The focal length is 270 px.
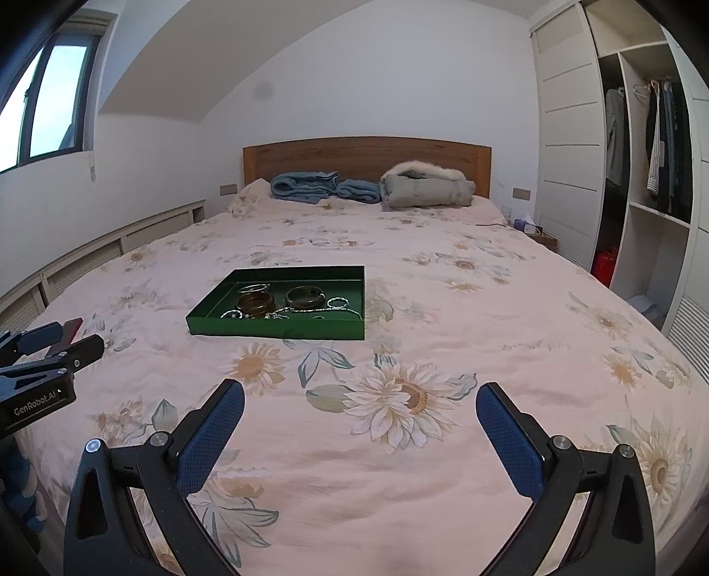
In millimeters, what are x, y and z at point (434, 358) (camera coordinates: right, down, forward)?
(98, 75, 354)

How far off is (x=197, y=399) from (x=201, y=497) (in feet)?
0.448

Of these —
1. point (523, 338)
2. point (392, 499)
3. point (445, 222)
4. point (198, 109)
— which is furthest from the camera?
point (198, 109)

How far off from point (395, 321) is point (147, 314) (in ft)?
1.684

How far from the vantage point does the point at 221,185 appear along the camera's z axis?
1.921 m

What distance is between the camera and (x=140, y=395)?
265 millimetres

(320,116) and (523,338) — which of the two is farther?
(320,116)

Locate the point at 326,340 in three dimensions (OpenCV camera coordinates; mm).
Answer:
(-50, 55, 391)

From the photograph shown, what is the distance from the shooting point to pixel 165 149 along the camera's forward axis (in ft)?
4.450

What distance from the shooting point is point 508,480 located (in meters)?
0.186

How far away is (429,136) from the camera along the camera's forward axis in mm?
1662

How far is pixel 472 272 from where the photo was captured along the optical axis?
0.637 meters

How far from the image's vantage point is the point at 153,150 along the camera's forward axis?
1.238m

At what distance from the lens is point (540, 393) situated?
0.907 ft

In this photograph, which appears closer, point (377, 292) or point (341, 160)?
point (377, 292)

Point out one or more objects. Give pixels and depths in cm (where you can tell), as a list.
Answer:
- open wardrobe (643, 186)
- green tray (275, 330): 39.1 cm
- silver chain (310, 311)

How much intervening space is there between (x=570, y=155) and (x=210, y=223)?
2.291 m
